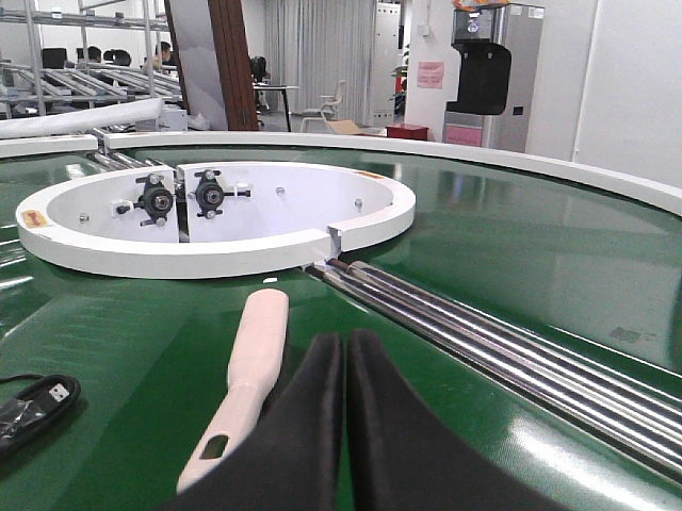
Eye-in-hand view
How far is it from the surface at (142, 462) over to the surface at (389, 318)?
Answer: 0.289 metres.
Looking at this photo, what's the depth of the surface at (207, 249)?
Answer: 0.634 metres.
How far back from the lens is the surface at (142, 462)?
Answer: 0.353 metres.
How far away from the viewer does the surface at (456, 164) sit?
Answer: 1.464 metres.
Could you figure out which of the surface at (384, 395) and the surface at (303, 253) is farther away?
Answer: The surface at (303, 253).
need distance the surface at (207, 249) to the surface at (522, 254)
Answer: 0.445 metres.
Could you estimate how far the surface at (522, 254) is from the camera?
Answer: 0.767 metres.
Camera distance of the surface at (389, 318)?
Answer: 0.567 metres.
